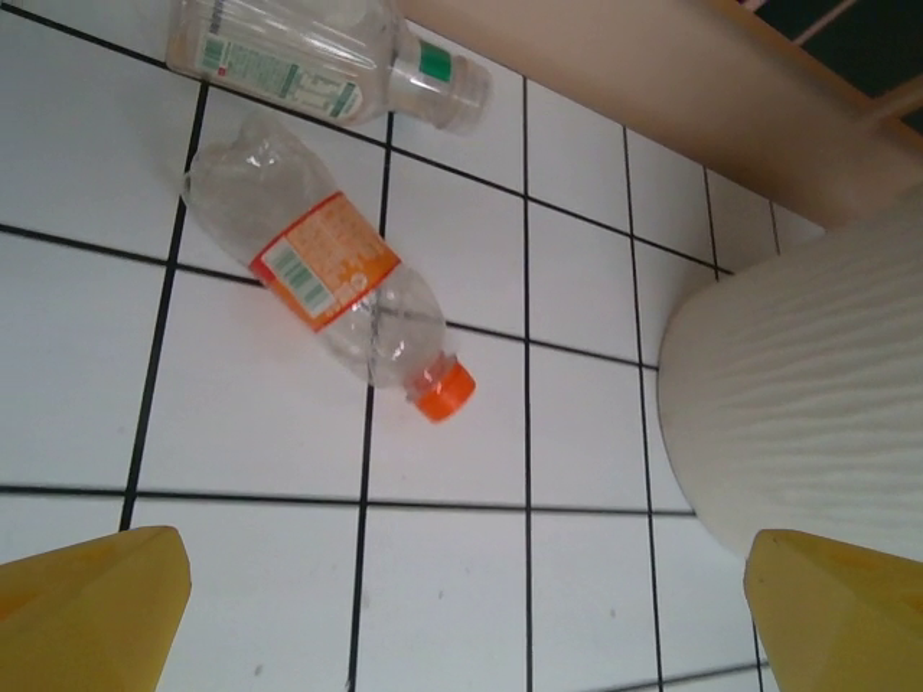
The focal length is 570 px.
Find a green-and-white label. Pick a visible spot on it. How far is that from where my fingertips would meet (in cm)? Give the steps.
Where the fingertips would meet: at (467, 556), depth: about 9.4 cm
Green-and-white label: at (319, 90), depth: about 28.1 cm
Forward = object depth - fingertip depth = 28.1 - 9.4 = 18.7 cm
Right of the fingertips: about -7.0 cm
Down from the fingertips: about -16.3 cm
Straight-line distance = sqrt(forward^2 + right^2 + down^2) = sqrt(18.7^2 + (-7.0)^2 + (-16.3)^2) = 25.8 cm
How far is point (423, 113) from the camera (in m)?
0.317
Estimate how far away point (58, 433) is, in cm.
21.9
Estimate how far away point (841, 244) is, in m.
0.319
